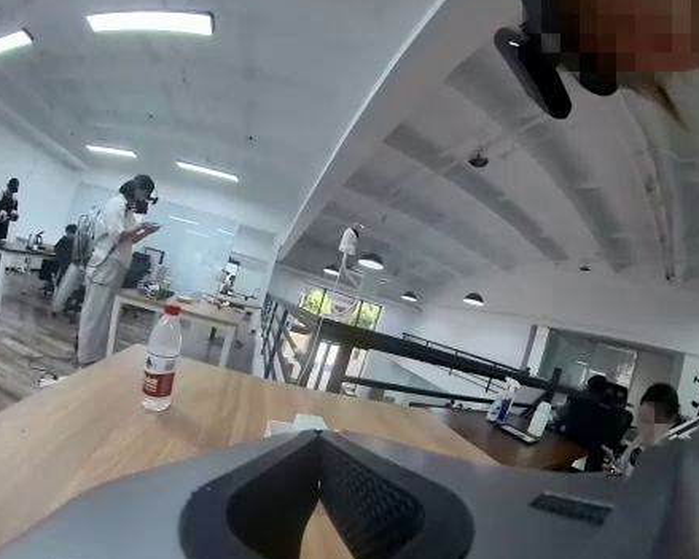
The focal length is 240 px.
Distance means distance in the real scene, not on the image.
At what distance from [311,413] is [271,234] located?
17.164 feet

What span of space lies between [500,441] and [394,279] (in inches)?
228.18

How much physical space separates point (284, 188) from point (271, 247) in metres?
1.383

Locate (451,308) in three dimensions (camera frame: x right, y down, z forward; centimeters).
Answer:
(271.3, 71.2, 620.4)

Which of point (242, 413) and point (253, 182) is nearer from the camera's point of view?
point (242, 413)

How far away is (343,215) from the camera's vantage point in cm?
575.0

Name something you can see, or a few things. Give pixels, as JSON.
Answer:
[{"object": "bench", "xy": [53, 448]}]

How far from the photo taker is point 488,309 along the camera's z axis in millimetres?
5606

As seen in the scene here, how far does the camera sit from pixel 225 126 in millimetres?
3667

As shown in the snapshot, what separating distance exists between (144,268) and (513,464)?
4.656 m

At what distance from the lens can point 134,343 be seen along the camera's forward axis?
2.223m

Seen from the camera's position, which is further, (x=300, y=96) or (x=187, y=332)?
(x=187, y=332)

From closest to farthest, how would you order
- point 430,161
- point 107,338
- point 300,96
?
point 107,338 → point 300,96 → point 430,161

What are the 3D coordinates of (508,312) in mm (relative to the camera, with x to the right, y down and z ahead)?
(3794, 694, 5244)

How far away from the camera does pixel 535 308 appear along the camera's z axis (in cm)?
485.4

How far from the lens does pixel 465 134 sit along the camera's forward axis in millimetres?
2815

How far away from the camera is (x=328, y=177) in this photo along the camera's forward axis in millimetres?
2050

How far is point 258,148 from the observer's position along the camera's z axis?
4243 mm
